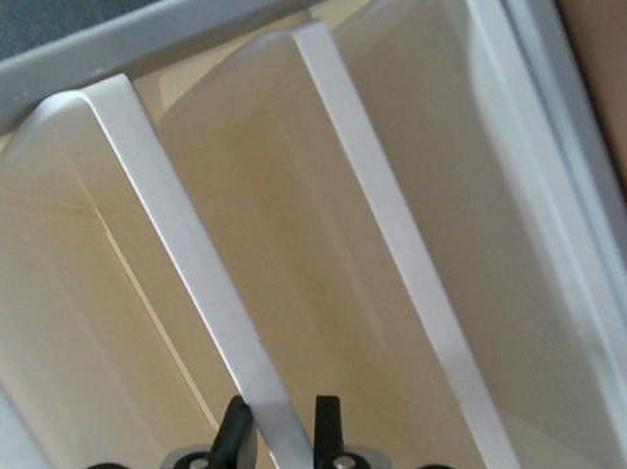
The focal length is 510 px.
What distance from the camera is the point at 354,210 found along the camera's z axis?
0.195 meters

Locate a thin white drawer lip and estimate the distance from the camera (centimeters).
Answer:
[221,312], 14.7 centimeters

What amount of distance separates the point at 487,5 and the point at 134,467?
0.210m

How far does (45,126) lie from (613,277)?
0.208 m

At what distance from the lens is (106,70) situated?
145 millimetres

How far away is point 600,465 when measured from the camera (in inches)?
9.99

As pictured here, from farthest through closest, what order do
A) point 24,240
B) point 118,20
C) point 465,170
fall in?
point 465,170, point 24,240, point 118,20

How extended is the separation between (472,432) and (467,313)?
0.128 meters

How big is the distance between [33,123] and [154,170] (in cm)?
3.7

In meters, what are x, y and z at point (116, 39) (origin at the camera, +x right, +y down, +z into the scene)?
(-0.055, -0.055, 0.144)

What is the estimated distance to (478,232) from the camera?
0.259 m

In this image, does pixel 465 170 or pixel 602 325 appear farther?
pixel 465 170

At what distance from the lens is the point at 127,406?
20.1 cm

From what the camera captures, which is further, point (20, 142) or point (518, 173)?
point (518, 173)

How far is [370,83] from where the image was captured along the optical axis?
11.57 inches

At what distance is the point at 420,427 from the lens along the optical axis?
26.1cm

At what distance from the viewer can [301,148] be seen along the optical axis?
230 mm

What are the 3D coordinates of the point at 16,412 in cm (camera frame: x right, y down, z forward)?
(-8.0, 4.8, 13.4)
